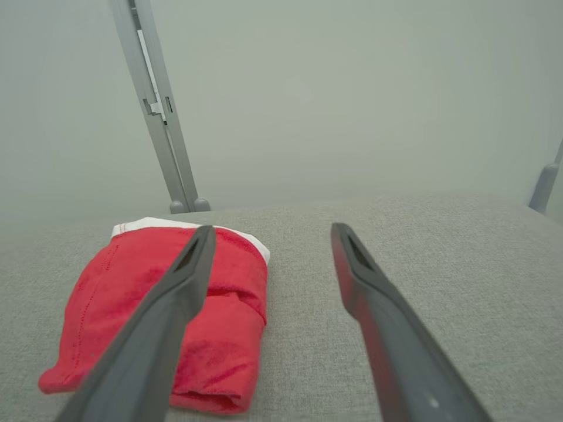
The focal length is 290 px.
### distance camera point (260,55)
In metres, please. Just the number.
0.603

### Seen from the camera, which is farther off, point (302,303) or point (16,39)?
point (16,39)

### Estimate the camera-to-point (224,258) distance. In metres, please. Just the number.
0.245

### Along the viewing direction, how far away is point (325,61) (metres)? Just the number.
0.618

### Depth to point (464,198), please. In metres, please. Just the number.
0.425

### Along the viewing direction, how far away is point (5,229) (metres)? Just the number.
0.771

